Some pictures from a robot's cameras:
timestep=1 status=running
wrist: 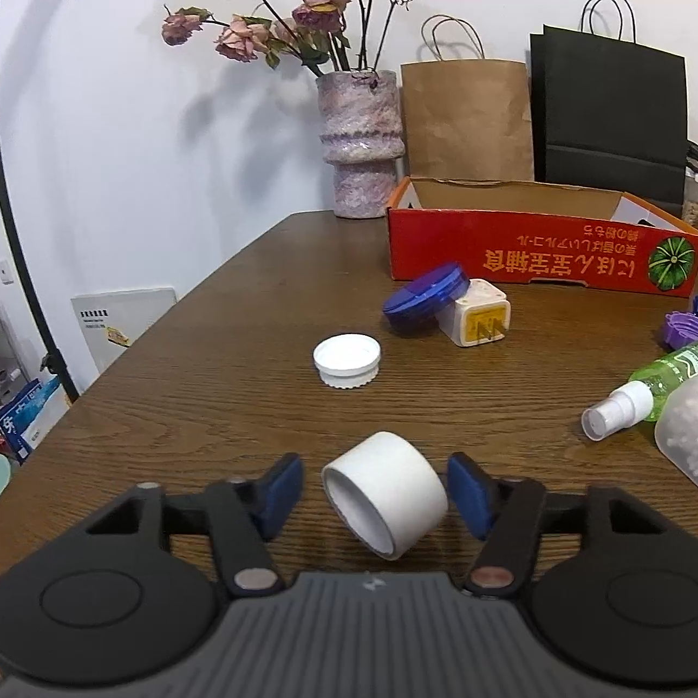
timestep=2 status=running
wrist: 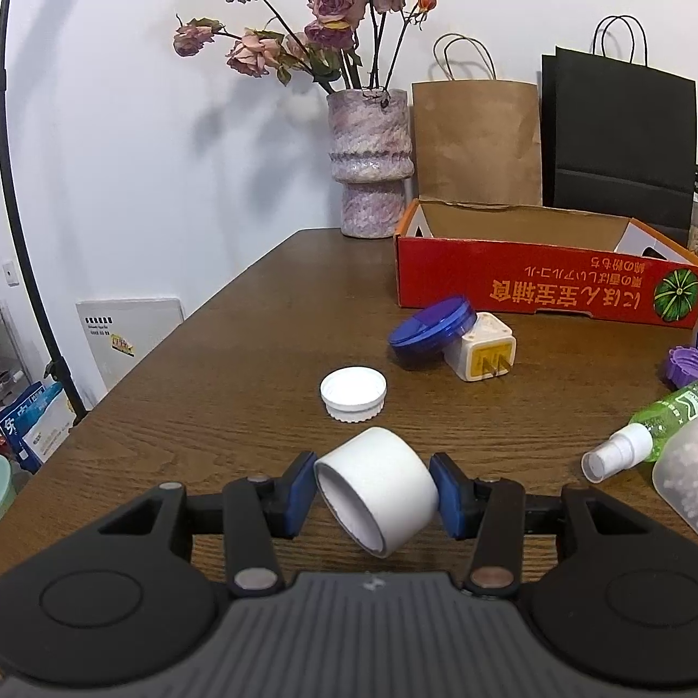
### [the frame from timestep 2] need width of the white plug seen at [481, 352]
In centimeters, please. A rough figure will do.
Looks like 5 cm.

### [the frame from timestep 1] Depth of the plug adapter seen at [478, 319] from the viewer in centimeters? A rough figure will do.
Roughly 26 cm from the viewpoint.

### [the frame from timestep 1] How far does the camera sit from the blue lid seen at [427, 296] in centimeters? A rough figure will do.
Roughly 26 cm from the viewpoint.

